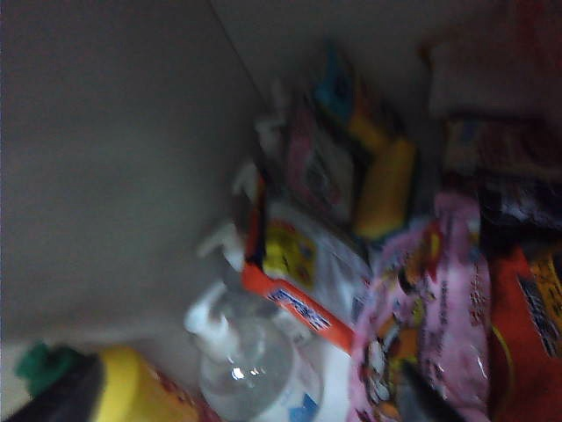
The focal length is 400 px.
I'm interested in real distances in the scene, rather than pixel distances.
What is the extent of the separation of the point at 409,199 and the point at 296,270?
0.170 m

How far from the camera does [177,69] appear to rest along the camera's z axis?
1.380 ft

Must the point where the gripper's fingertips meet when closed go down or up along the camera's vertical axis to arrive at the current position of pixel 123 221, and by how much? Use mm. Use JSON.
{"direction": "up", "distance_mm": 28}

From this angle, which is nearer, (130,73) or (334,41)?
(130,73)

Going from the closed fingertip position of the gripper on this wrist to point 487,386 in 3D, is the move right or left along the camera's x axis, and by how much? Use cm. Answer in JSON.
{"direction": "right", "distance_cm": 11.8}

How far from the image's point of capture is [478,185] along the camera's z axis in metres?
0.374

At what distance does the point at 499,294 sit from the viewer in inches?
10.28

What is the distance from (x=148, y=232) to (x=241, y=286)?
0.087 m

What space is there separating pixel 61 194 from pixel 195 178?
5.62 inches

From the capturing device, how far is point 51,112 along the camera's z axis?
28.0 centimetres

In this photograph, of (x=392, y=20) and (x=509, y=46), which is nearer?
(x=509, y=46)

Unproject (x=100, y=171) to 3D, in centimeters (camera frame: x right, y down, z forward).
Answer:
(-13.9, -2.8, 30.1)

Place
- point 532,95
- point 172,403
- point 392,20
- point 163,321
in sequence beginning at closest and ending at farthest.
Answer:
point 172,403 → point 163,321 → point 532,95 → point 392,20

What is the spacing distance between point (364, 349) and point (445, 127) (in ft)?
0.931

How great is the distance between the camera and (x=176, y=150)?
38.3 cm

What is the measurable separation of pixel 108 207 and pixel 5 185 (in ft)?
0.230

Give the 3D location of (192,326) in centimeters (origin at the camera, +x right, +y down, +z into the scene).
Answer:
(-6.7, 8.4, 28.7)

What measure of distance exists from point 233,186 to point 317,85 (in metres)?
0.150

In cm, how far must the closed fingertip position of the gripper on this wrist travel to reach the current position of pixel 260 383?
23.5

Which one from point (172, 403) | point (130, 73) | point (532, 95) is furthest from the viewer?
point (532, 95)

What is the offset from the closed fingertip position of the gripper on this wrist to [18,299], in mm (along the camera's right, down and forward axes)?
(-142, 13, 129)

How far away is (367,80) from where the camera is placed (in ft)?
1.758

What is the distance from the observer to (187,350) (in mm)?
315

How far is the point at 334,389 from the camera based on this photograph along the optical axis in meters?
0.361

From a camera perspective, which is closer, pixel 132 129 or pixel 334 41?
pixel 132 129

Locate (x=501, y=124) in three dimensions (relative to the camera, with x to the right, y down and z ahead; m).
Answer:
(0.229, -0.090, 0.425)

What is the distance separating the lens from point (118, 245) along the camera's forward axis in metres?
0.297
